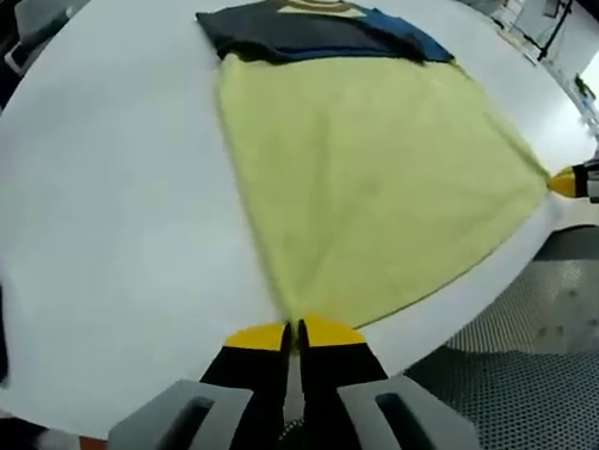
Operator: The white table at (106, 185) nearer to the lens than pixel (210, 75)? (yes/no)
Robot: Yes
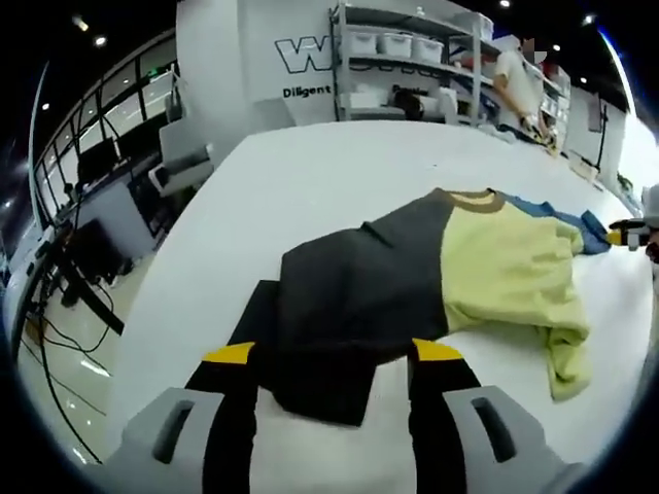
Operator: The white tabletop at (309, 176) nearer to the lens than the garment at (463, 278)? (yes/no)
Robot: No
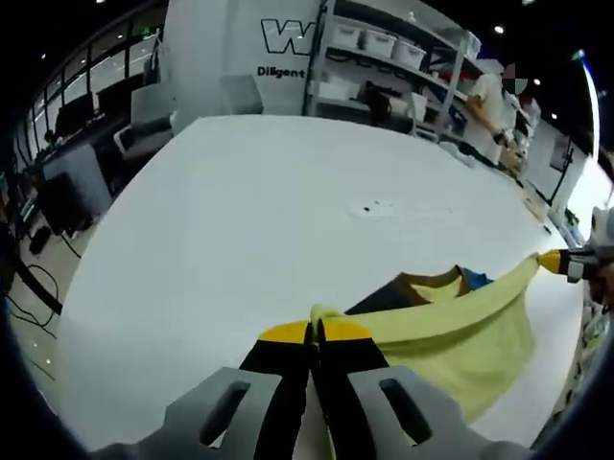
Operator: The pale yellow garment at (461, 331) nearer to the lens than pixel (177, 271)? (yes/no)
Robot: Yes
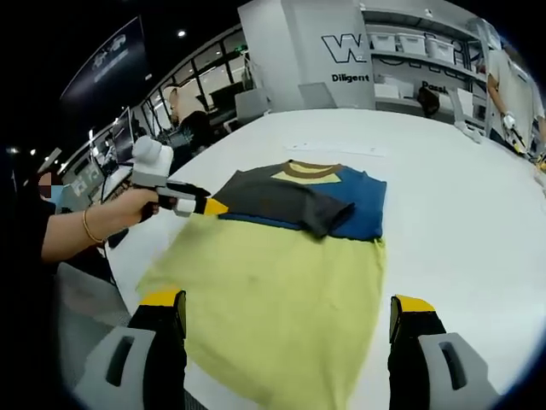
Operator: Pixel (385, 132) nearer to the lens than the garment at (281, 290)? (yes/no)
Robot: No
